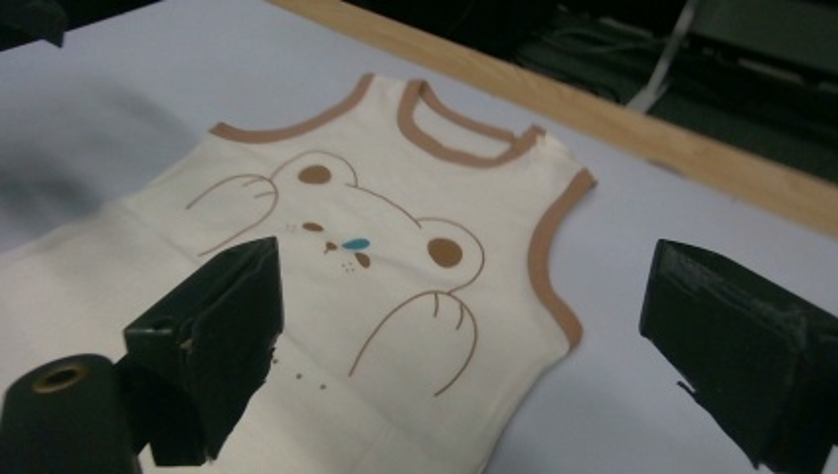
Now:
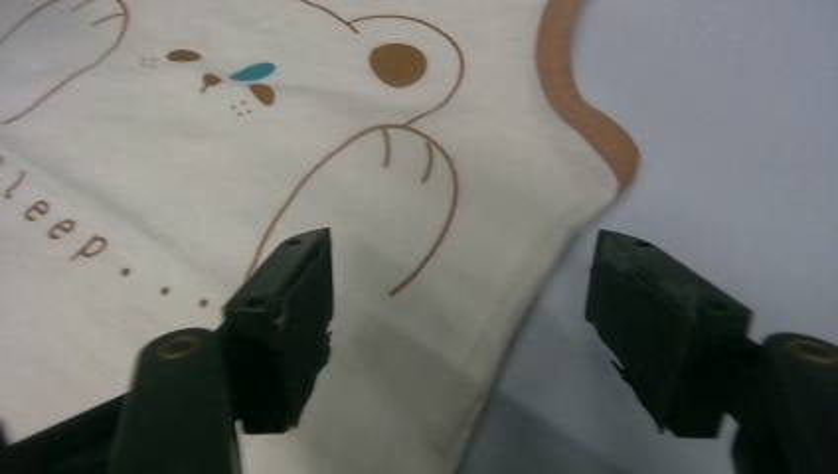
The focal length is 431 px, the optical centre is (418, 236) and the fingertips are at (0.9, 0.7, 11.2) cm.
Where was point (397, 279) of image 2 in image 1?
[439, 387]
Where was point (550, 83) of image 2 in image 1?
[534, 278]
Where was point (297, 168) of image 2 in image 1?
[382, 310]
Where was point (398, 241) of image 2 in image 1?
[441, 363]
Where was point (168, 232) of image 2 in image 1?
[302, 340]
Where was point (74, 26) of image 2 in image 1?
[243, 197]
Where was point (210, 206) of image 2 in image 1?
[328, 327]
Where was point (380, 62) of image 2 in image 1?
[434, 249]
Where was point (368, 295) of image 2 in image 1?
[420, 394]
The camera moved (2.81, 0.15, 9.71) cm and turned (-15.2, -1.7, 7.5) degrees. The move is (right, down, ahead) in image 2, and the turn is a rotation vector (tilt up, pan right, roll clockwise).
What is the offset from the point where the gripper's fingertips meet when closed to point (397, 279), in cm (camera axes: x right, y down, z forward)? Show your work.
In image 1: (439, 387)
Lens distortion: small
With the camera's turn undone = (439, 387) rotated by (15.2, 1.7, -7.5) degrees = (462, 263)
Shift in x = 462 - 397 = 65 px
Pixels from centre = 462 - 418 = 44 px
Depth = (focal length * move right - pixels from centre * move ahead) / shift = (431 * 2.81 - 44 * 9.71) / 65 = (1211.11 - 427.24) / 65 = 783.87 / 65 = 12.1 cm
Right of the camera = (x - centre x) * depth / focal length = (397 - 418) * 12.1 / 431 = -0.6 cm
Down from the camera = (y - centre y) * depth / focal length = (279 - 236) * 12.1 / 431 = 1.2 cm
Offset = (right, down, depth) - fingertips = (-0.6, 1.2, 12.1) - (0.9, 0.7, 11.2) = (-1.5, 0.5, 0.9) cm
Between the fingers? maybe
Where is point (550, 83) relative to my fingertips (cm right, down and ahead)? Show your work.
In image 1: (534, 278)
Lens distortion: small
With the camera's turn undone = (534, 278) rotated by (15.2, 1.7, -7.5) degrees = (547, 146)
Shift in y = 146 - 83 = 63 px
Pixels from centre = 146 - 236 = -90 px
Depth = (focal length * move down - pixels from centre * move ahead) / shift = (431 * 0.15 - (-90) * 9.71) / 63 = (64.65 - (-873.9)) / 63 = 938.55 / 63 = 14.9 cm
Right of the camera = (x - centre x) * depth / focal length = (550 - 418) * 14.9 / 431 = 4.6 cm
Down from the camera = (y - centre y) * depth / focal length = (83 - 236) * 14.9 / 431 = -5.3 cm
Offset = (right, down, depth) - fingertips = (4.6, -5.3, 14.9) - (0.9, 0.7, 11.2) = (3.7, -6.0, 3.7) cm
Between the fingers? no
